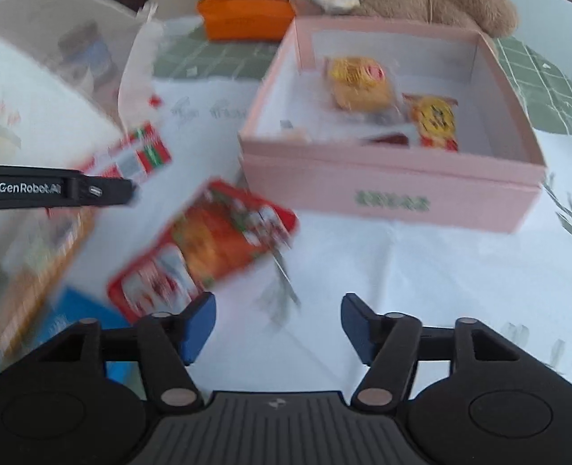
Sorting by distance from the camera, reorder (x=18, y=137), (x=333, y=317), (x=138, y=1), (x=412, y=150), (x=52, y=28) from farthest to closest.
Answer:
(x=138, y=1), (x=52, y=28), (x=18, y=137), (x=333, y=317), (x=412, y=150)

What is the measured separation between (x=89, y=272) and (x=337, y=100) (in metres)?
0.253

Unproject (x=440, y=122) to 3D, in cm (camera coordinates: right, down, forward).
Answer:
(12.6, -8.8, 23.8)

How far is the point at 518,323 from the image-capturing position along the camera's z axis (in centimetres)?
17.0

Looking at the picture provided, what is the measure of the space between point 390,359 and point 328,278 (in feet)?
0.449

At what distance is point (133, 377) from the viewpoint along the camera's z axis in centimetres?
18.0

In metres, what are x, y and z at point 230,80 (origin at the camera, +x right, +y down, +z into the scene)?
(-0.062, -0.172, 0.346)

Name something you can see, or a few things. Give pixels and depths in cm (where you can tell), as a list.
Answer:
- yellow-orange packet (357,85): 26.0 cm
- blue packet (67,321)
- plush bear (428,0): 27.0 cm
- pink box (388,184): 19.2 cm
- orange pouch (246,10): 35.4 cm
- long orange packet (41,263): 21.2 cm

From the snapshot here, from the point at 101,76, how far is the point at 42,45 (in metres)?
0.134

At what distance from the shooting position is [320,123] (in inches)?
11.11

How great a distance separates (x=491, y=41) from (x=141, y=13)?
1.961 ft

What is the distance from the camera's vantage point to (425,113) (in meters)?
0.244

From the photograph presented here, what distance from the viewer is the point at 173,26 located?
0.496 meters

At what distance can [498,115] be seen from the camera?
22.3cm

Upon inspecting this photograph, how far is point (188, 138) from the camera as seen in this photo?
300 millimetres

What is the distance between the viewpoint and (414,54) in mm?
286

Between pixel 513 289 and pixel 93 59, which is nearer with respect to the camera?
pixel 513 289

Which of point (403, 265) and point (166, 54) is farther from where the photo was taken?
point (166, 54)
